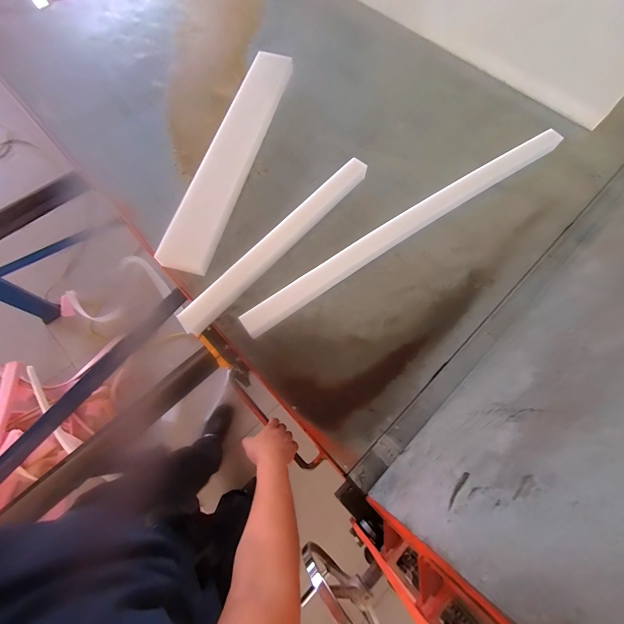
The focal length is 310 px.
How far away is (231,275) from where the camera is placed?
0.763 metres

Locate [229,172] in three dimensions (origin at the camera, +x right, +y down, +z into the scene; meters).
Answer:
(-0.231, -0.389, 0.858)

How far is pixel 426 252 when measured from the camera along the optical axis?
858 mm

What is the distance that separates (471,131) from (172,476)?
163.1cm

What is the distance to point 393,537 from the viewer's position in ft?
1.741

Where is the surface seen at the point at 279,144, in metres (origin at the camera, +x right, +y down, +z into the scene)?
(-0.116, -0.597, 1.099)

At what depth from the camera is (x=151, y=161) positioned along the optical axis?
3.583 ft

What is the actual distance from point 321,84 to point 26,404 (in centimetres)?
177.3

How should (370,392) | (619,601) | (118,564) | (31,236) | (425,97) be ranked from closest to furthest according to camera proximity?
(619,601) → (118,564) → (370,392) → (31,236) → (425,97)

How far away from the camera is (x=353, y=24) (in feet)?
3.749

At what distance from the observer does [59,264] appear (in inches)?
55.57

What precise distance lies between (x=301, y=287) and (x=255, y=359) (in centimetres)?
21.0

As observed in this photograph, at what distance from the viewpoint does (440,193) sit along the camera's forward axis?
86.7 centimetres

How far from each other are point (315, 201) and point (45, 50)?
45.09 inches

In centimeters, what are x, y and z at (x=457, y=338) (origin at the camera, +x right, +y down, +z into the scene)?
(36.6, 6.8, 77.7)

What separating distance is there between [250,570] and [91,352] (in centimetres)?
143.9

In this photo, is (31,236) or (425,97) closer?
(31,236)

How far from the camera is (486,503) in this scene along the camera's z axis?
1.027 feet

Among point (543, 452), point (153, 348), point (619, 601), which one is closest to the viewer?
point (619, 601)

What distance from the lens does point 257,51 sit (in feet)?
3.656

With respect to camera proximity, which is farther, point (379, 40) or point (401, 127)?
point (401, 127)

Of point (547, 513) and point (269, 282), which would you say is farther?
point (269, 282)

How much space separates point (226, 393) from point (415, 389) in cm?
91.1
